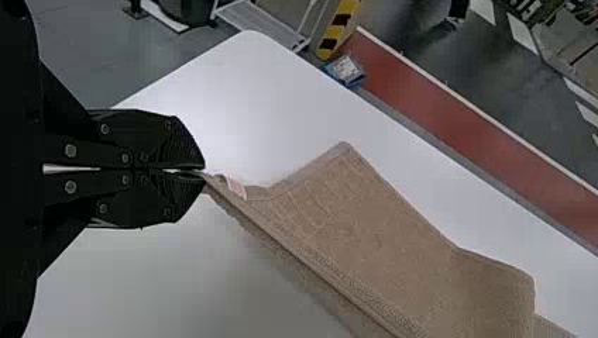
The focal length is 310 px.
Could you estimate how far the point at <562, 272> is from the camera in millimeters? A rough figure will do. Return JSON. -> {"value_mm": 477}
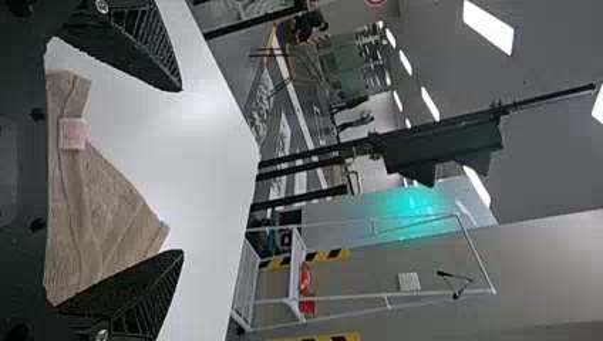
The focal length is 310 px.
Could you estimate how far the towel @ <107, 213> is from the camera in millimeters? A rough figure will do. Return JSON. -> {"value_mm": 292}
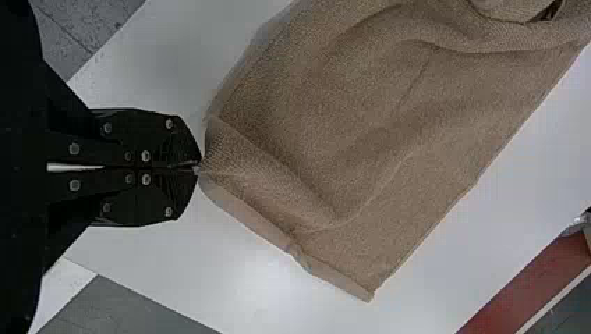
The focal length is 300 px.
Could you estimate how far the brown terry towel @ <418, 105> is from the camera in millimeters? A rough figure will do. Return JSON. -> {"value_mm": 304}
